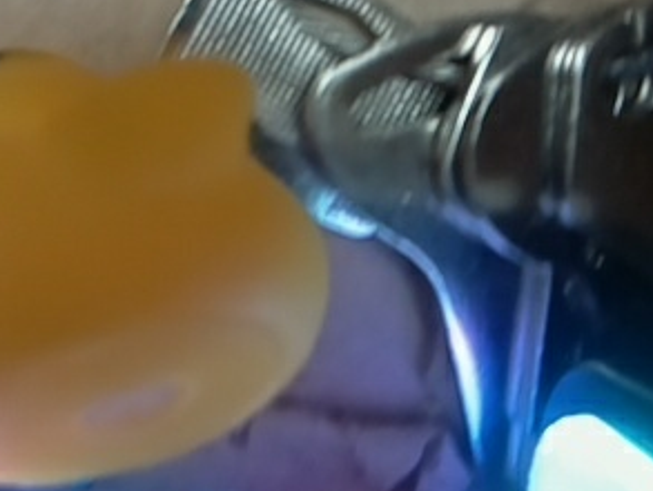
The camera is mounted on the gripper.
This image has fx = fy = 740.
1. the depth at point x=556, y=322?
7.2 centimetres
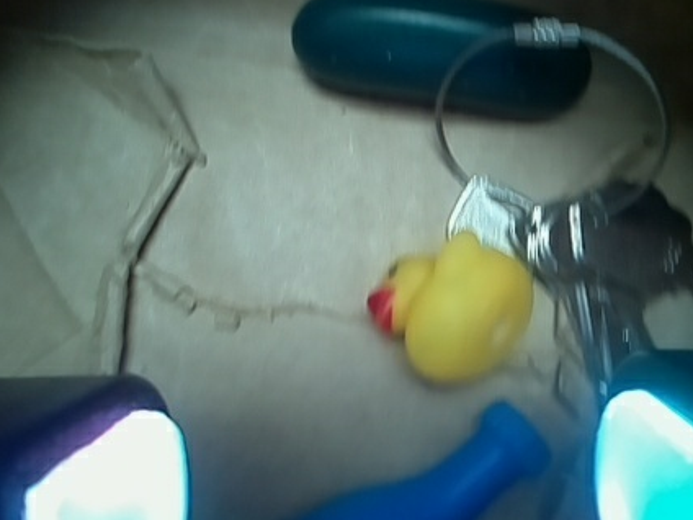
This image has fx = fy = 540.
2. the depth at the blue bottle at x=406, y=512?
11.5 centimetres
